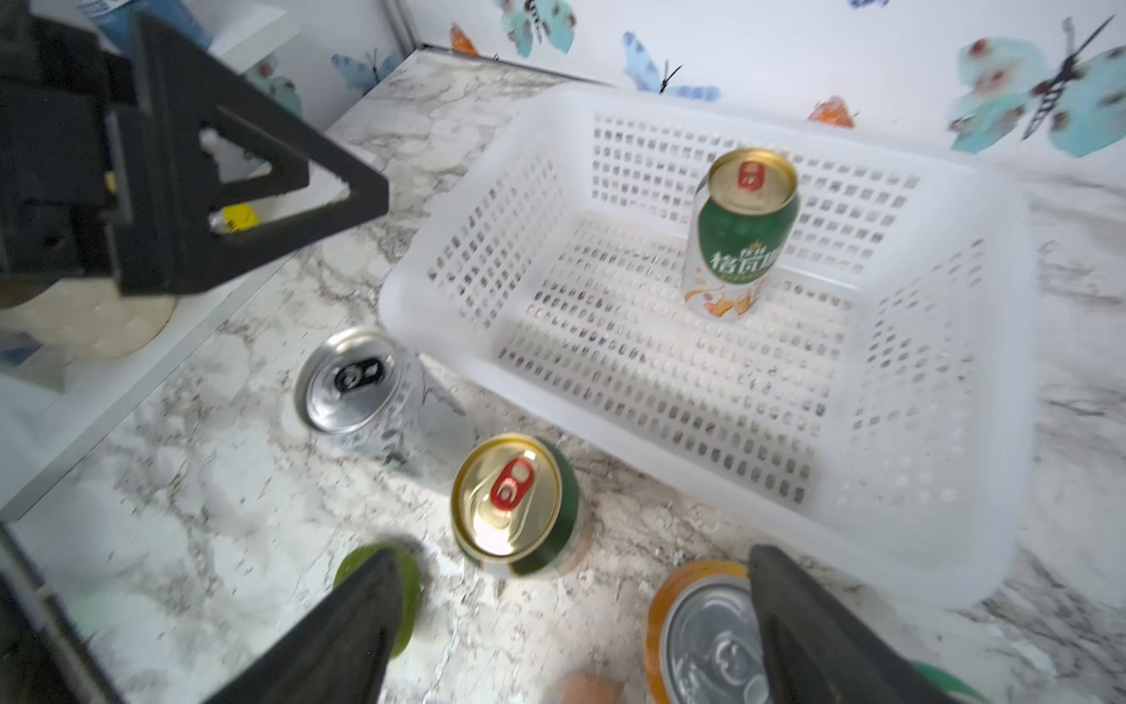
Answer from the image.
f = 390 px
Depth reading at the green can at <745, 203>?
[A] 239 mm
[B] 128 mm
[A]
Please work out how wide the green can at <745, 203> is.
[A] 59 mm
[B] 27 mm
[A]
